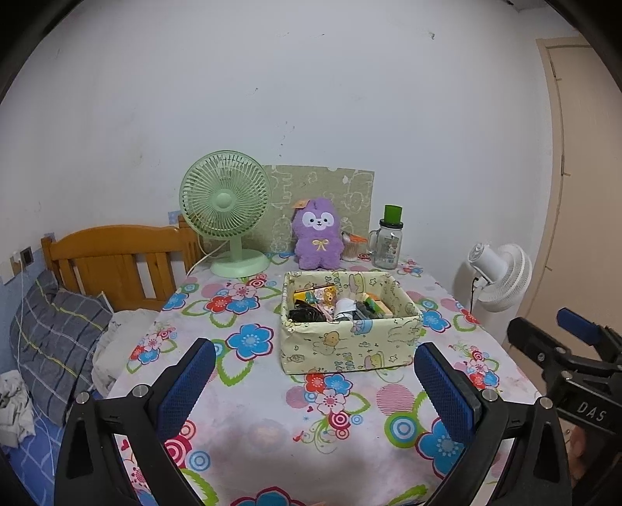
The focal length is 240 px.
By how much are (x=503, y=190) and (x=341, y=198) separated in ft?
2.509

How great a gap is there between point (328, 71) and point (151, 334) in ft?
2.775

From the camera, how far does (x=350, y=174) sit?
71.3 cm

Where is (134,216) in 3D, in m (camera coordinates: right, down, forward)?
(-0.640, -0.200, 0.663)

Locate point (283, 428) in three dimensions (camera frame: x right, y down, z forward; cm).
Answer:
(-3.6, 19.1, 24.7)

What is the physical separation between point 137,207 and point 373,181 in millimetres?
823

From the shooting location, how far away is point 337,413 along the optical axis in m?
0.272

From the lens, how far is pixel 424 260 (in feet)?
2.851

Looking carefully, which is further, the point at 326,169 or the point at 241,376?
the point at 326,169

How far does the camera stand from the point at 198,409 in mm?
255

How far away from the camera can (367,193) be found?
0.744 meters

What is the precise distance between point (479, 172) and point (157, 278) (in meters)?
1.310

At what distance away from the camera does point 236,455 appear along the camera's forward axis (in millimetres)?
204

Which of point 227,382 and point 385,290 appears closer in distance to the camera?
point 227,382

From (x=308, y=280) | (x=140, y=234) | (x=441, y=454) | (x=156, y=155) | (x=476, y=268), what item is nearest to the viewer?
(x=441, y=454)

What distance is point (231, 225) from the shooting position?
20.73 inches

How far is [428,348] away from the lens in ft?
0.316

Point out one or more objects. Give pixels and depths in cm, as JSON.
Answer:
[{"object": "purple plush toy", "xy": [318, 239], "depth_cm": 65.8}, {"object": "green desk fan", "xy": [228, 217], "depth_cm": 50.9}, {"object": "floral cloth", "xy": [271, 420], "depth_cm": 25.8}, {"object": "pale yellow fabric box", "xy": [350, 343], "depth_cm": 30.3}]
